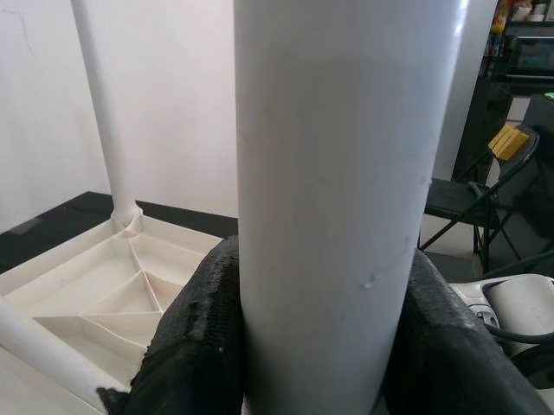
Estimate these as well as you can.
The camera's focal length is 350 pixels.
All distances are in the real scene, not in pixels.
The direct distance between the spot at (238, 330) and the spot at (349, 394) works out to 0.022 meters.
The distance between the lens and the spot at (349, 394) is 0.061 meters.
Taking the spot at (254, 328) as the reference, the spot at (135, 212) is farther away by 0.516 meters.
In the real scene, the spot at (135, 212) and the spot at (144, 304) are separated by 0.191 meters, point to point.
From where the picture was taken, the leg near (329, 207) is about 0.052 meters away.
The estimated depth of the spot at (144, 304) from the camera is 0.440 meters.
